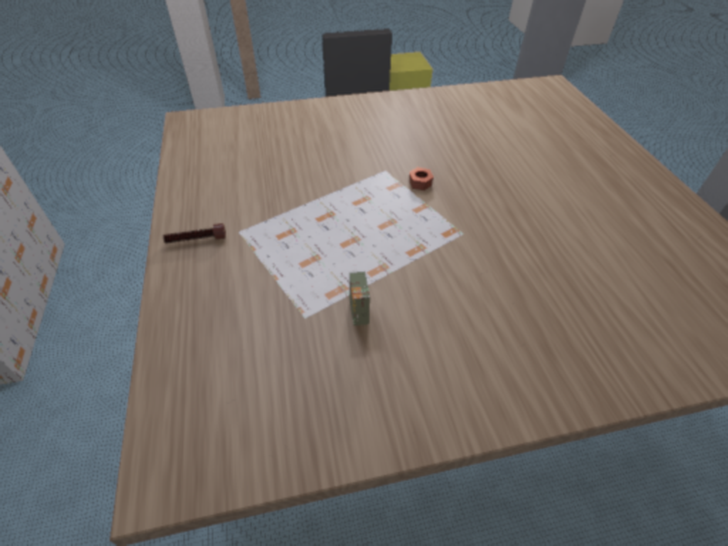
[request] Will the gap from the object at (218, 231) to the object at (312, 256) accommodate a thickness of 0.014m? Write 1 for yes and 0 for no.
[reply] 1
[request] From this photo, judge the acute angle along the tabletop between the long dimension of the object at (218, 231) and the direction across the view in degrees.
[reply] 13
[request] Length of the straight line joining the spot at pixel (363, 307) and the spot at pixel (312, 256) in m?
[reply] 0.155
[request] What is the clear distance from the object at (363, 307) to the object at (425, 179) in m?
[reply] 0.269
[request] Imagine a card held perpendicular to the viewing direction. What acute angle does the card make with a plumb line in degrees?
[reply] 48
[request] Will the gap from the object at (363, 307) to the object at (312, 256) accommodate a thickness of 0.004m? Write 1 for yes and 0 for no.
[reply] 1
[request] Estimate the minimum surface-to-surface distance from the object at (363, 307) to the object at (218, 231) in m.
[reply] 0.230
